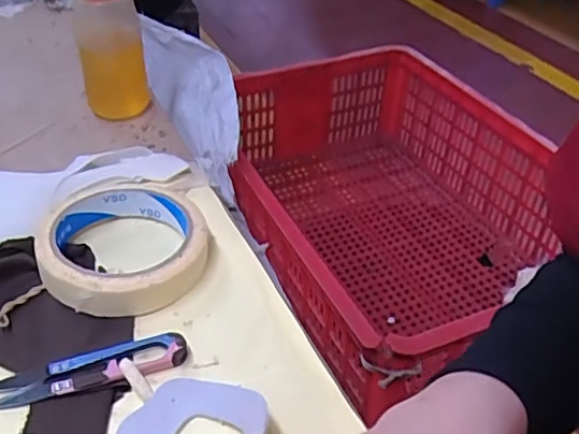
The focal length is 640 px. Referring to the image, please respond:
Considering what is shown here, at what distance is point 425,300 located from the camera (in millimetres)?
908

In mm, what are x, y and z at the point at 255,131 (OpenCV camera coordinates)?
(-60, -150, 1114)

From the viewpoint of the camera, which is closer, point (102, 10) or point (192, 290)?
point (192, 290)

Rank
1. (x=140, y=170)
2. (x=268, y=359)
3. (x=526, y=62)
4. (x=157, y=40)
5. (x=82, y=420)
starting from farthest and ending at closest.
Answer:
(x=526, y=62) > (x=157, y=40) > (x=140, y=170) > (x=268, y=359) > (x=82, y=420)

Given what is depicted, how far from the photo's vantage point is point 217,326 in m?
0.35

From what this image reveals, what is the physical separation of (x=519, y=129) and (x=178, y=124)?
50.0 cm

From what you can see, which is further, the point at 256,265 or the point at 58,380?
the point at 256,265

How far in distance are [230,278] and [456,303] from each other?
1.966 feet

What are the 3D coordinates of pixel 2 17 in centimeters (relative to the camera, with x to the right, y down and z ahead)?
(-30.6, -21.3, 66.9)

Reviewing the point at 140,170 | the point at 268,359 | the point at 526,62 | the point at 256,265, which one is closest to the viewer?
the point at 268,359

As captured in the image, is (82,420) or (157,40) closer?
(82,420)

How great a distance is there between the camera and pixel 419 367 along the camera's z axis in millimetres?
644

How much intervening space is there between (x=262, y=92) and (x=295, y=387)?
2.653ft

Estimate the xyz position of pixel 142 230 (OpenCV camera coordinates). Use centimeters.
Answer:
(-9.7, 0.9, 41.5)

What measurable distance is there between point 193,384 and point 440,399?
0.12 metres

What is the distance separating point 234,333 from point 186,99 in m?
0.58

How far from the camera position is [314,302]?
771 mm

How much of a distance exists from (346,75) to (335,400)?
0.88 meters

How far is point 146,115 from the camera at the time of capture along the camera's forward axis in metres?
0.51

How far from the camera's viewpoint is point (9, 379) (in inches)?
12.32

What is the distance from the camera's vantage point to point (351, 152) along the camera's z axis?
1.20 m

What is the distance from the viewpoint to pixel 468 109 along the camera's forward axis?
999 millimetres

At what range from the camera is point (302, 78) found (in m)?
1.09
